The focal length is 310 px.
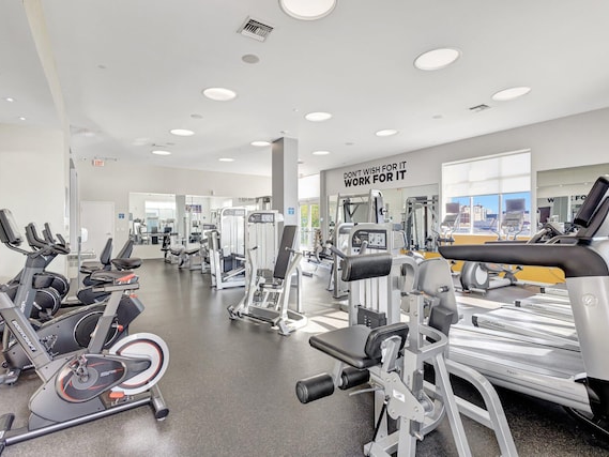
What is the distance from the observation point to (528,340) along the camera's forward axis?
2.71m

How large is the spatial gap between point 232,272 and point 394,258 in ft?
16.7

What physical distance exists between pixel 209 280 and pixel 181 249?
2.36 metres

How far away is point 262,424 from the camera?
2.00 metres

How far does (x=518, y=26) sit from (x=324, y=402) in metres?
3.93

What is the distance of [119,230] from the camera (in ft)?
33.0

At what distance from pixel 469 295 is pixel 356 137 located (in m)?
4.00

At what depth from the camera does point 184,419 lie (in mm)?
2058

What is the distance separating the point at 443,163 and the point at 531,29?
16.0ft

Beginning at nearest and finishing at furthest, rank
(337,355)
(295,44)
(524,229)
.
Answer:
1. (337,355)
2. (295,44)
3. (524,229)

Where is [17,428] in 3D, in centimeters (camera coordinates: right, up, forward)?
(-179, -125, 191)

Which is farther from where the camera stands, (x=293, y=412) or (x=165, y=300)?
(x=165, y=300)

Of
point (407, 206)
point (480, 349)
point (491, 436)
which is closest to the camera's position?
point (491, 436)

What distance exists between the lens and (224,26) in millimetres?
3068

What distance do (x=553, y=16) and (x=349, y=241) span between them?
114 inches

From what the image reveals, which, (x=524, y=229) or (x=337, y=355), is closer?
(x=337, y=355)

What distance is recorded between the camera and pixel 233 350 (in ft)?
10.5

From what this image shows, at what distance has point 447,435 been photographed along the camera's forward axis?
6.26 ft

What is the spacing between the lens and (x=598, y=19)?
3.05m

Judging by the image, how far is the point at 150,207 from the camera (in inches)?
423

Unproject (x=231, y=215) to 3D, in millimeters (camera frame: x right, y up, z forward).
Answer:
(-1706, 301, 7229)

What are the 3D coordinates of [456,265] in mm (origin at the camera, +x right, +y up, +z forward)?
(3739, -923, 7685)

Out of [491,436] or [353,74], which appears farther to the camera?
[353,74]
